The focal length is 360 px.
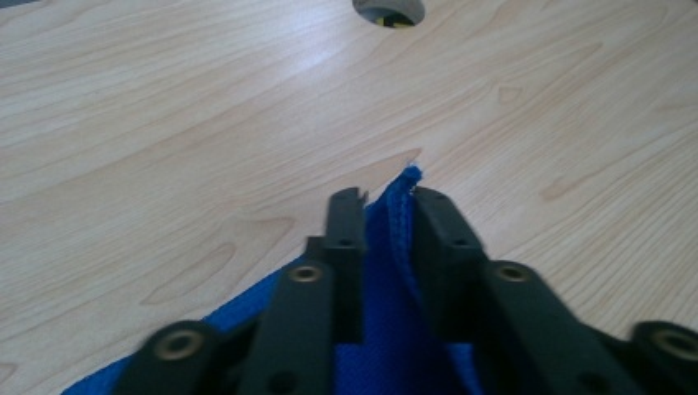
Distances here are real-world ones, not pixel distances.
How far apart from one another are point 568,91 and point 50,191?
0.885 feet

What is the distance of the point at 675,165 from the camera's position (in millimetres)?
194

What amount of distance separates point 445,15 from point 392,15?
3.6 centimetres

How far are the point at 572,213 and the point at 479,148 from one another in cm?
5.2

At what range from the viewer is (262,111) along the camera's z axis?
17.6 centimetres

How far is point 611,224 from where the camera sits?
168 mm

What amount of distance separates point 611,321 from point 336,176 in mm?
128

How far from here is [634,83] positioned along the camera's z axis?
0.744 feet

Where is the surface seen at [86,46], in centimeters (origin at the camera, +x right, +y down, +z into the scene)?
(-13.5, -7.8, 18.3)

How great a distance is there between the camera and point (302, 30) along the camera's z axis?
8.29 inches

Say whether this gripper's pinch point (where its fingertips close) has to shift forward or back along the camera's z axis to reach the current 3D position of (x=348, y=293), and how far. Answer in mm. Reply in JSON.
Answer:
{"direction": "back", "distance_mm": 36}

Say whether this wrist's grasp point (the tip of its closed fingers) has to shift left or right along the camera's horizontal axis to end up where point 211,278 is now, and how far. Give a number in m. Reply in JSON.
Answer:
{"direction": "left", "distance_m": 0.061}

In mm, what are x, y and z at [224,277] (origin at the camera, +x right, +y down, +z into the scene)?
(-46, 30, 133)

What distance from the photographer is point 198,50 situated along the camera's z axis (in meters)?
0.192

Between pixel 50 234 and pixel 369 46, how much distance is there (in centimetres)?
18.0

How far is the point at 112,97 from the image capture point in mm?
168

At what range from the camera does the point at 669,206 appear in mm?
178

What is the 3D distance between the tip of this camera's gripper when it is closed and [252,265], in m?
0.056

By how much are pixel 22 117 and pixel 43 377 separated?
114 mm

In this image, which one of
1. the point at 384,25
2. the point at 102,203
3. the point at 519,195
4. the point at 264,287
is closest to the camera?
the point at 264,287

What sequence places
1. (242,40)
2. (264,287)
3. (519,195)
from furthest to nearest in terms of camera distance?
(242,40) → (519,195) → (264,287)

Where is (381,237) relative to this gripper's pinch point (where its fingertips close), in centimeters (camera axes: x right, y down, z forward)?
(0.1, 0.8, 1.8)

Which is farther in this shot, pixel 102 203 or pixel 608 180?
pixel 608 180

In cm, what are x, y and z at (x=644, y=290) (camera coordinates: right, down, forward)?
(12.8, 4.0, 15.2)

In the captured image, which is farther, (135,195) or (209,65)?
(209,65)

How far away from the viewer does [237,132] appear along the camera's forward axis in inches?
6.59
